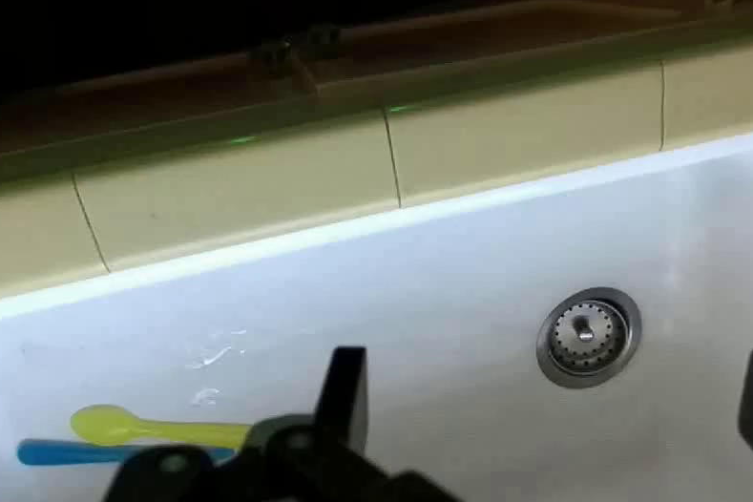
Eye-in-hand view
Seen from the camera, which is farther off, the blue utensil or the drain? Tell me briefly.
My answer is the drain.
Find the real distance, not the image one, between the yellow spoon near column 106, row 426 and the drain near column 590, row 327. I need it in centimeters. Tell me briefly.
Around 44.4 centimeters.
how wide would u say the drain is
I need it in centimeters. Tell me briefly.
I'd estimate 10.9 centimeters.
